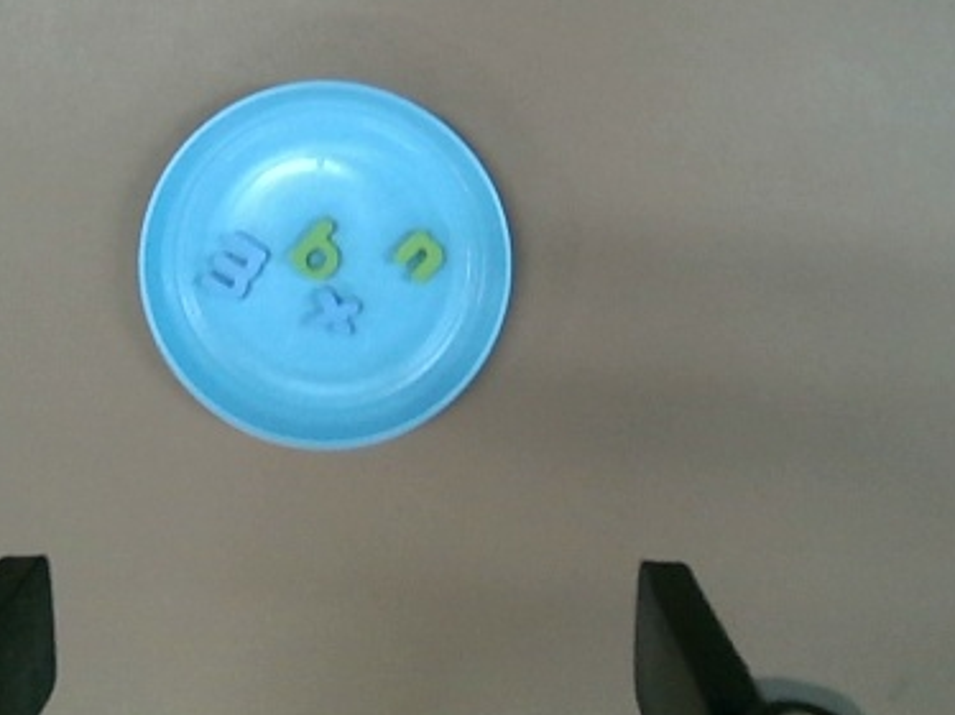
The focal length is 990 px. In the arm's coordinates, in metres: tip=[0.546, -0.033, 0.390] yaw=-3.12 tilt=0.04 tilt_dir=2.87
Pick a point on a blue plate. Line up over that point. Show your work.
Blue plate: at (328, 243)
Going straight down, the gripper lands at: (360, 285)
Error right in the image: about -0.017 m
Error up in the image: about 0.024 m
Image right, in the arm's axes = (cos(yaw), sin(yaw)) = (cos(-3.12), sin(-3.12)) = (-1.000, -0.022)
Image up, in the arm's axes = (-sin(yaw), cos(yaw)) = (0.022, -1.000)
Move = error right * image right + error up * image up = -0.017 * (-1.000, -0.022) + 0.024 * (0.022, -1.000) = (0.018, -0.024) m
Target = tip + move = (0.546, -0.033) + (0.018, -0.024) = (0.564, -0.057) m
Distance to move = sqrt(0.018^2 + (-0.024)^2) = 0.030 m
Lined up before moving (within 0.02 m)? 0.030 >= 0.02, so no
